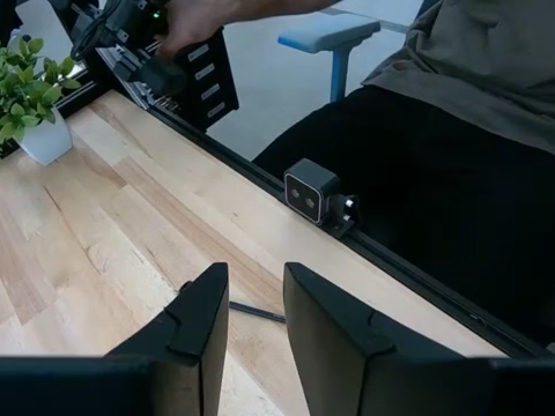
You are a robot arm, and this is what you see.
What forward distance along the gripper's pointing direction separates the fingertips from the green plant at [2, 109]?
about 35.5 centimeters

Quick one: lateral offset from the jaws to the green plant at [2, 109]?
left: 27.1 centimeters

